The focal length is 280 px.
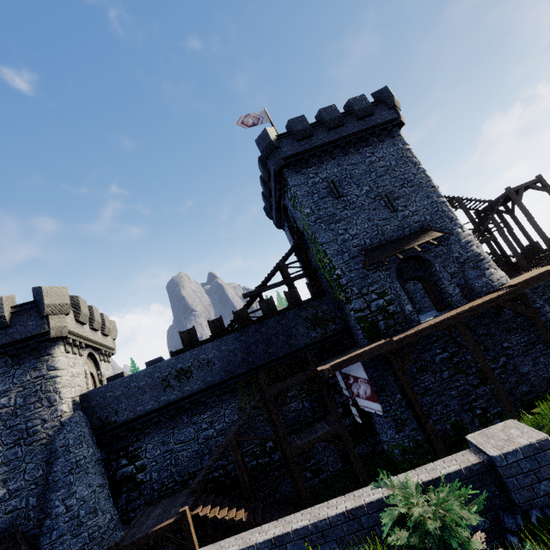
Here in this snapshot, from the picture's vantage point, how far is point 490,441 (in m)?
5.19

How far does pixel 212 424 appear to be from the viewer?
17.4 metres

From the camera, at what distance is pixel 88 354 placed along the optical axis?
2117cm

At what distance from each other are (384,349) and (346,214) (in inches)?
386

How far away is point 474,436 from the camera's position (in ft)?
18.1

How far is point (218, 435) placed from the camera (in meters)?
17.2

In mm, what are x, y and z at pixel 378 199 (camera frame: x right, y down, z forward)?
(7449, -5409, 19781)

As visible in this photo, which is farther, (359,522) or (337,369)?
(337,369)

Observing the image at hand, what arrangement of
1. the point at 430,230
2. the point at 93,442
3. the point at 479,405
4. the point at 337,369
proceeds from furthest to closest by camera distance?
the point at 430,230
the point at 93,442
the point at 479,405
the point at 337,369

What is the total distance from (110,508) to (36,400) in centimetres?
709

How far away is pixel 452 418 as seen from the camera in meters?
14.7

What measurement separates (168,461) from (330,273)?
611 inches

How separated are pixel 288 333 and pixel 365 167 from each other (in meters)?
13.5

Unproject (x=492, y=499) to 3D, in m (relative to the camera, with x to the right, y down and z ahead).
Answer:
(3.79, 3.91, 4.79)

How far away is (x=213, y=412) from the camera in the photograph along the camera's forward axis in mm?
17625

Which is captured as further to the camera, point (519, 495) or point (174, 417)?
point (174, 417)

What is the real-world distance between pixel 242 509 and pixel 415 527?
40.2 ft

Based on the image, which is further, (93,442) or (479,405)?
(93,442)

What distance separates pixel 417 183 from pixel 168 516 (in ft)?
79.9

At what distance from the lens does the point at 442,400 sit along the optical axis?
15.1m

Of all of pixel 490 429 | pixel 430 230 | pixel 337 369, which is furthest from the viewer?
pixel 430 230

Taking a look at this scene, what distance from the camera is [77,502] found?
539 inches

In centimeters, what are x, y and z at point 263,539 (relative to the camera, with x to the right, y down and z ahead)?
(-22, 510, 531)
